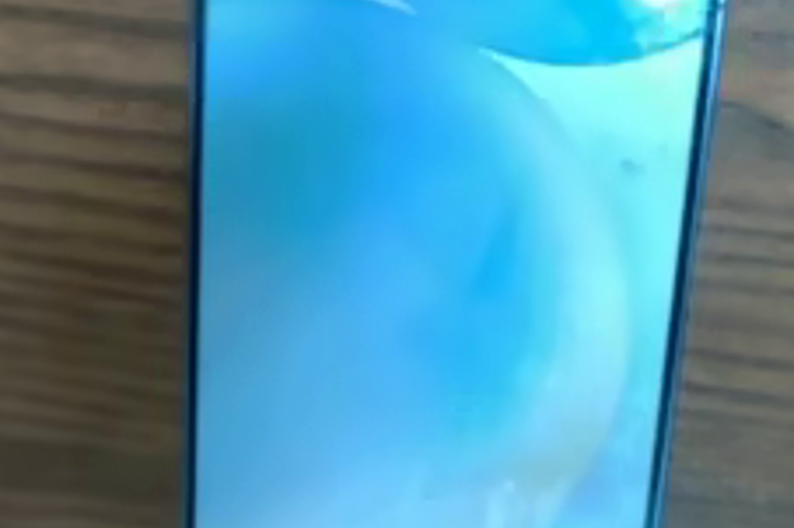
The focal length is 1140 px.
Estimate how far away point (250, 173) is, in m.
0.167
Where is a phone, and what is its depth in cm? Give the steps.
Position in the image: (449, 316)
Opposite edges: (189, 353), (671, 374)
Size in the image = √((671 - 189)² + (374 - 353)²) = 482 px
Physical size ≈ 7.4 cm
Distance = focal length × physical size / size in the image = 1140 × 7.4 / 482 = 17.5 cm
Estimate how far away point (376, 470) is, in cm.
17.9
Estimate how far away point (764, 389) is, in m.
0.188
